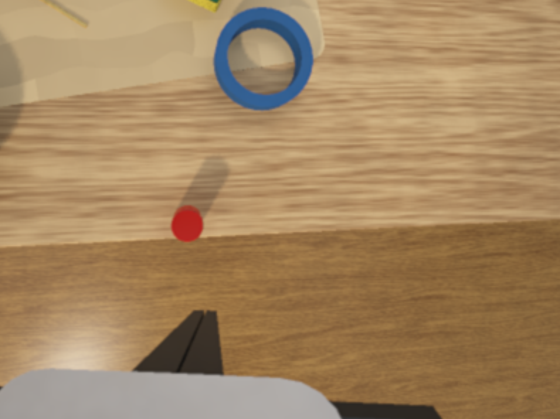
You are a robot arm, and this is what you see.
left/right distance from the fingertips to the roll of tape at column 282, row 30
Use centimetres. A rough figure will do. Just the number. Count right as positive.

5

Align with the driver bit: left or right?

left

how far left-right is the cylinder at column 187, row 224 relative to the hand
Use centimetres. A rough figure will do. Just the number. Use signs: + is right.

-4

